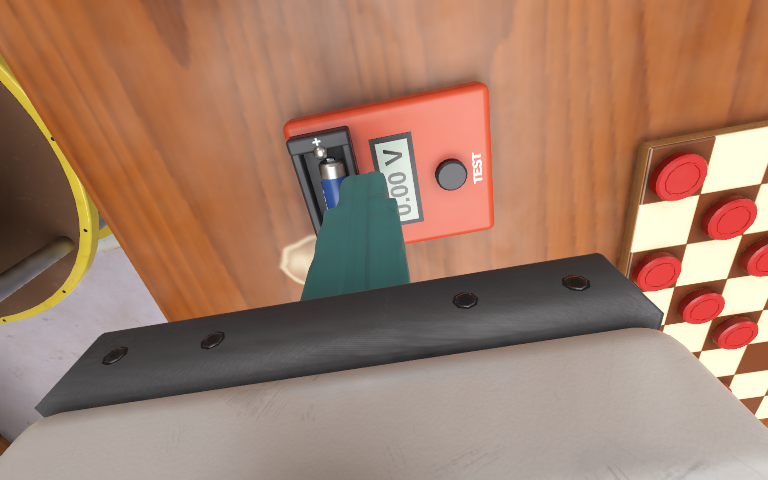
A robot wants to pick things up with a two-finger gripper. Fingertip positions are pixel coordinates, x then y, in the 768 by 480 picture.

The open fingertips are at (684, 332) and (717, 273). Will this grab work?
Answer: Yes

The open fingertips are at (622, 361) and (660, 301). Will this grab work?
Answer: No

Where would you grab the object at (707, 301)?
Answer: [[669, 327], [729, 280]]

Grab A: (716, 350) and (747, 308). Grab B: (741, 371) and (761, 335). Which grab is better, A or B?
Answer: A

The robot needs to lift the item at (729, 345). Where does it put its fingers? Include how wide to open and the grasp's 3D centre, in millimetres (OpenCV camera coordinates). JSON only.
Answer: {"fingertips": [[703, 351], [762, 308]], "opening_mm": 52, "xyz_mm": [277, 72, 289]}

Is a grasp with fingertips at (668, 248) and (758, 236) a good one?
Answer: No

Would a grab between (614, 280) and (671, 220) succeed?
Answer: No

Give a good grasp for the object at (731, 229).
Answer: [[694, 248], [756, 180]]

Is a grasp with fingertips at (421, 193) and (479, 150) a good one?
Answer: Yes

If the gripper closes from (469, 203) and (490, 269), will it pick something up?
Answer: No

